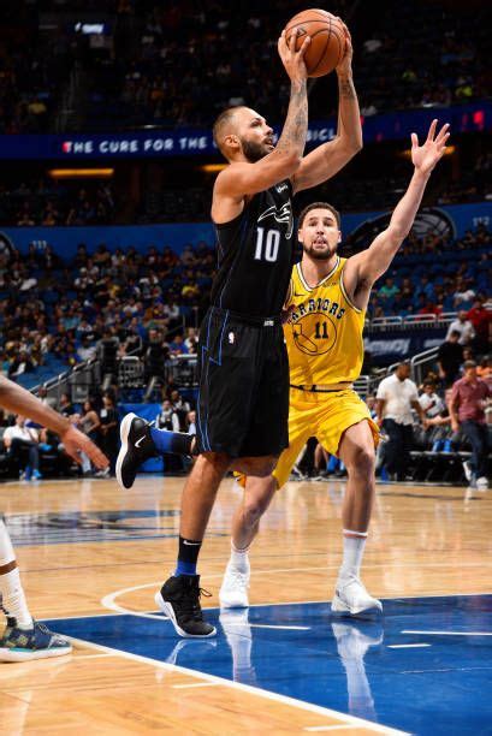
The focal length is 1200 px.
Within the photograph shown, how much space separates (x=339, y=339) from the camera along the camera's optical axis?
639 centimetres

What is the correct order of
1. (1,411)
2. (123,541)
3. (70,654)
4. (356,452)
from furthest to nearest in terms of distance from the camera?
(1,411) > (123,541) > (356,452) > (70,654)

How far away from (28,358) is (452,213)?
35.4 ft

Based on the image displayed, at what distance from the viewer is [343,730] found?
3449 mm

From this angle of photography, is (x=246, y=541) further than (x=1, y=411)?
No

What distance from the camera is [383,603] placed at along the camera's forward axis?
6.17m

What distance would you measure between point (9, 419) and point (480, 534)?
45.0 ft

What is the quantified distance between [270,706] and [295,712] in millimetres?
122

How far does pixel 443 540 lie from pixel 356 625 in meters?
4.05

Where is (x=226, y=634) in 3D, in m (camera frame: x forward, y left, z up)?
(5.23, 0.08, -1.16)

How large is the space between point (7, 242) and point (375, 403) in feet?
57.2

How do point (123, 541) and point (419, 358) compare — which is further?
point (419, 358)

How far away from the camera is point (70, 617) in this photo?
5.66 metres

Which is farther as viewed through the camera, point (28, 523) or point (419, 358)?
point (419, 358)

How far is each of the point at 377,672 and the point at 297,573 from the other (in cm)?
308

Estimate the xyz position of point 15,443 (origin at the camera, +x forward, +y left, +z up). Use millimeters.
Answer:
(20562, 3941, -1283)

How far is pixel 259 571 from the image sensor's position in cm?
747

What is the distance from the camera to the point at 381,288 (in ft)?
87.7

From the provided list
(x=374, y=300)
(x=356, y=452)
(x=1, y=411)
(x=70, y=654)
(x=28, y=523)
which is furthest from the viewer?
(x=374, y=300)

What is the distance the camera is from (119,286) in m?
30.4

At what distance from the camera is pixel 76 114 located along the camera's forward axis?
1361 inches

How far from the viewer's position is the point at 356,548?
6.04 m

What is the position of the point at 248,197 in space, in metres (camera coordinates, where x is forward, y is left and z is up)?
(5.35, -0.01, 0.76)
